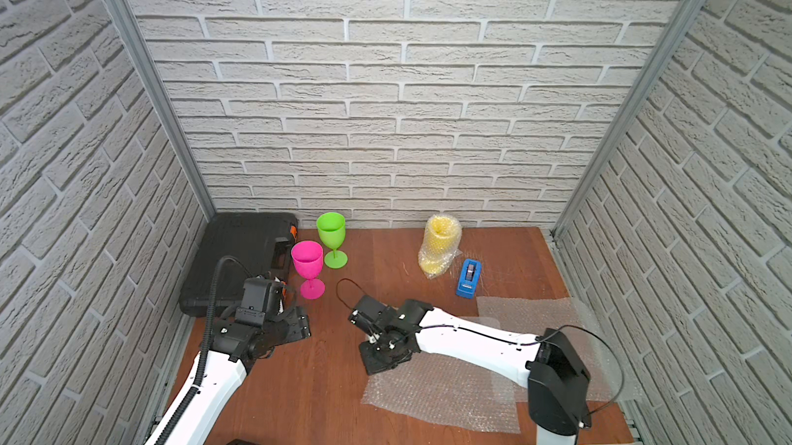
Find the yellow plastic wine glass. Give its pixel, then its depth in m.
(441, 244), 1.001 m
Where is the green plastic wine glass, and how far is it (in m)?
(332, 226), 1.040 m
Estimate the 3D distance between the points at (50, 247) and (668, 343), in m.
1.25
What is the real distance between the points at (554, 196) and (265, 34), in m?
0.96
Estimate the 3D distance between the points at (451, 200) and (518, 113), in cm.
32.7
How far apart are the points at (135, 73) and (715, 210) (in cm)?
127.8
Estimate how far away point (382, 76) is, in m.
0.87
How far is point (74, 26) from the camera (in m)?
0.65
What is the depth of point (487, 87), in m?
0.89
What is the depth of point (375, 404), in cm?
76.5
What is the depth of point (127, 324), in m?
0.81
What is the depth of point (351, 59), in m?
0.84
